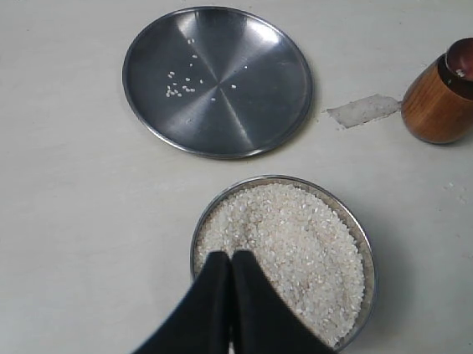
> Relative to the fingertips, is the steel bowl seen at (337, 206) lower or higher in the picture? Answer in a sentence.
In the picture, the steel bowl seen at (337, 206) appears higher than the fingertips.
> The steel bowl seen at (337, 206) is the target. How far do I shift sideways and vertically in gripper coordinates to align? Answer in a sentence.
It's 3.5 inches right and 2.7 inches down in the gripper's frame.
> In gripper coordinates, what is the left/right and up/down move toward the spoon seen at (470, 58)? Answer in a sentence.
To line the gripper up with the spoon seen at (470, 58) in its own frame, it should move 9.1 inches right and 1.4 inches up.
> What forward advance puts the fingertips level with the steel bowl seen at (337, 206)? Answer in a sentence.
It's 7.8 inches.
